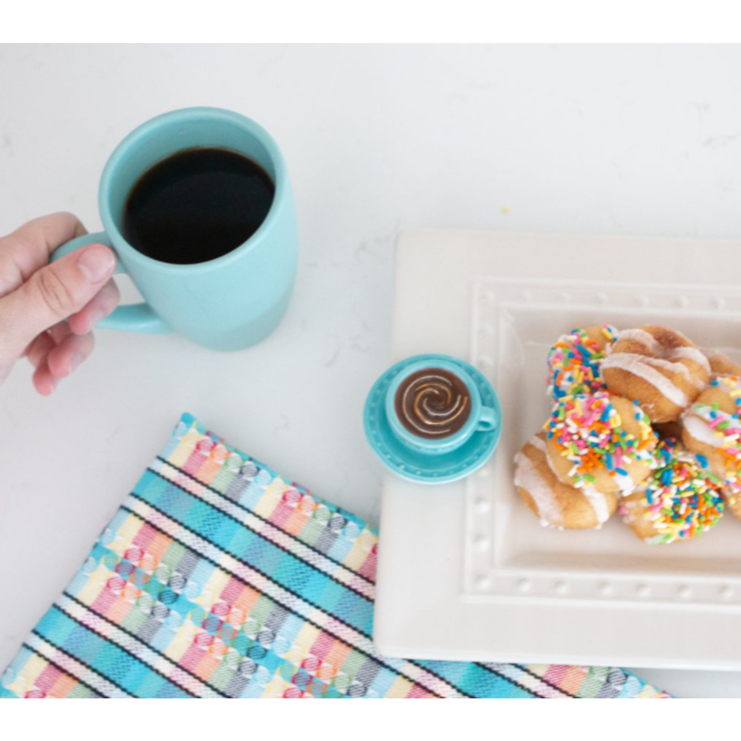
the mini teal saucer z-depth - 55 centimetres.
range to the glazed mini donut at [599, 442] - 52 centimetres.
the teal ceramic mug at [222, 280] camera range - 51 centimetres.
